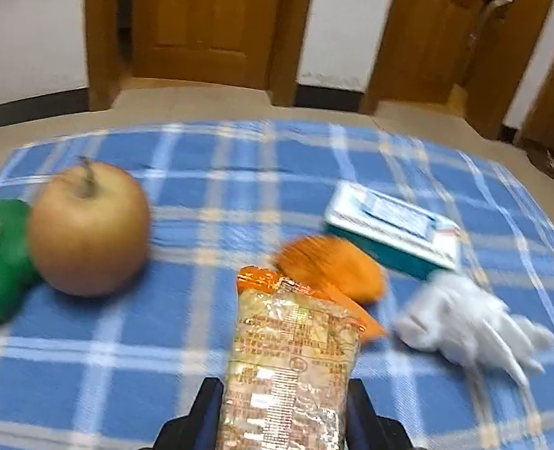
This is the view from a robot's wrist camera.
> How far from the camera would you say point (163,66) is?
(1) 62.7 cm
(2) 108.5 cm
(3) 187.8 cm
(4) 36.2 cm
3
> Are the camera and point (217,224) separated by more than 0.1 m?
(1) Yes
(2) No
1
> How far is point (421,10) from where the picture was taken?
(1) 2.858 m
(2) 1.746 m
2
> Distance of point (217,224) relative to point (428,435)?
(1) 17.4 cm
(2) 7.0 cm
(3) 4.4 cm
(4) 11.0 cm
1
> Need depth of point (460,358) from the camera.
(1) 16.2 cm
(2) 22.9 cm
1
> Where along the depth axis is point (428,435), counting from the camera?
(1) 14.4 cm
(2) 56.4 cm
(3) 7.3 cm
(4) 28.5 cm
1
